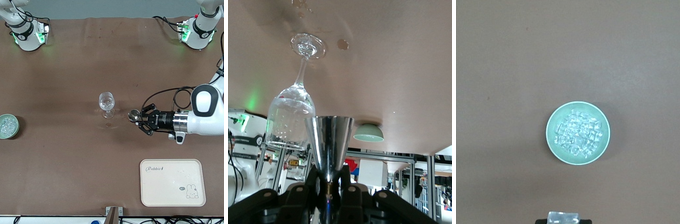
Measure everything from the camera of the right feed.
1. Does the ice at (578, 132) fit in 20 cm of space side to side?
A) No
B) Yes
B
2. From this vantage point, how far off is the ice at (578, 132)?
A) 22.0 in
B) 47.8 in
A
